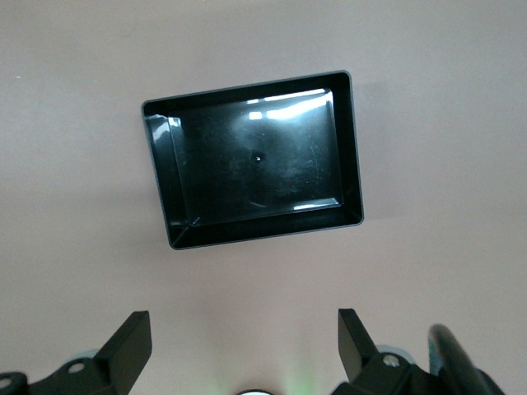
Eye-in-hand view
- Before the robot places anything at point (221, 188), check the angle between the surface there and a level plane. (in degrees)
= 0
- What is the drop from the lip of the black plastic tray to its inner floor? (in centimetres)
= 8.6
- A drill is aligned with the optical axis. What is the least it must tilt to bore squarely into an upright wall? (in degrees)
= 79
